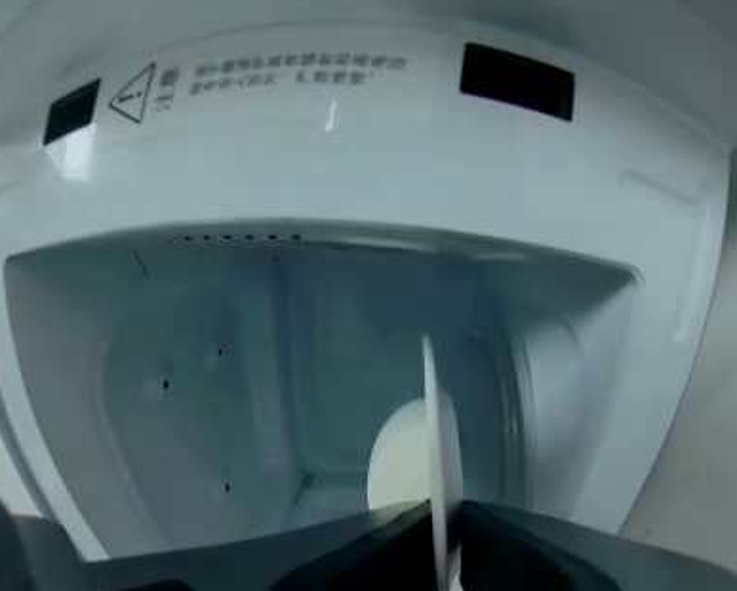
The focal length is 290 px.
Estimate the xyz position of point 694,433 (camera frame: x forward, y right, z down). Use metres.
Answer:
(0.051, 0.113, 0.045)

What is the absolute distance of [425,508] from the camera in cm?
8.4

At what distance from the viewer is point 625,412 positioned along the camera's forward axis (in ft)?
0.19

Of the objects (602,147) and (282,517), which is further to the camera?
(282,517)

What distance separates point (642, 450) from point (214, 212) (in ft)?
0.45

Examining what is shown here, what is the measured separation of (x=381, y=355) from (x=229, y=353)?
0.483 feet

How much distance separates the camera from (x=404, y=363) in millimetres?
302

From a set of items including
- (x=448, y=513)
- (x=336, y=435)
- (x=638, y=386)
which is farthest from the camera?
(x=336, y=435)

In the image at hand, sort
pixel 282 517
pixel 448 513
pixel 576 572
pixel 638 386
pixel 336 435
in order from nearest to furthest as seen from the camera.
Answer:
pixel 576 572, pixel 638 386, pixel 448 513, pixel 282 517, pixel 336 435

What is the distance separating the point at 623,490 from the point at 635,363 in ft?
0.17

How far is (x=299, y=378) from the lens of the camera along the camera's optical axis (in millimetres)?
328

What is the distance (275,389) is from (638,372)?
319mm

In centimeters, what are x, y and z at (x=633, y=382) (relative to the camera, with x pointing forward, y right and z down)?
(5.6, 7.5, 2.2)

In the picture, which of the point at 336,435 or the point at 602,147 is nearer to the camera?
the point at 602,147

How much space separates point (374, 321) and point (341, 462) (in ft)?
0.64

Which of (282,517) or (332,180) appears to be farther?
(282,517)

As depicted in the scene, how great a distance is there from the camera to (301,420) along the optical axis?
0.34 m

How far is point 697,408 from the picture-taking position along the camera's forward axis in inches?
2.05

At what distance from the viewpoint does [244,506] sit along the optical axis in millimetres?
228

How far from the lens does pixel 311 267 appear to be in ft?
1.00

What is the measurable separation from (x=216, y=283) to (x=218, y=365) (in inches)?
2.62

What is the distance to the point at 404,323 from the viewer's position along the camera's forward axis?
295 mm

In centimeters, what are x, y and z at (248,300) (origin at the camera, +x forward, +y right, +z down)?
(28.0, -11.3, 0.2)
